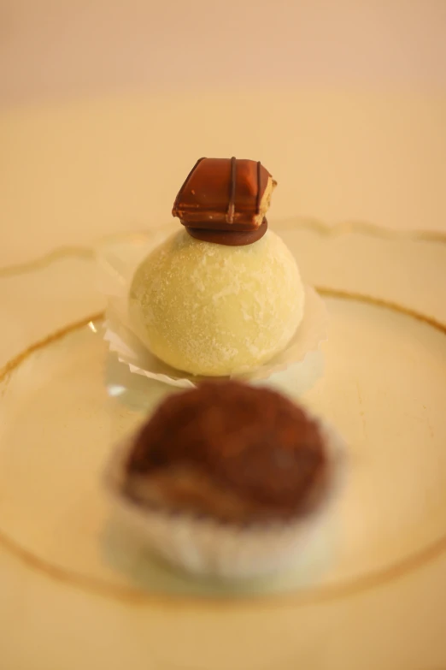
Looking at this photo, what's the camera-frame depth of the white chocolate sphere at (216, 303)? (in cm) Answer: 23.2
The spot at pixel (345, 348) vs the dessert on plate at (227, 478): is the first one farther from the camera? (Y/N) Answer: Y.
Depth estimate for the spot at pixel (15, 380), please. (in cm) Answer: 24.8
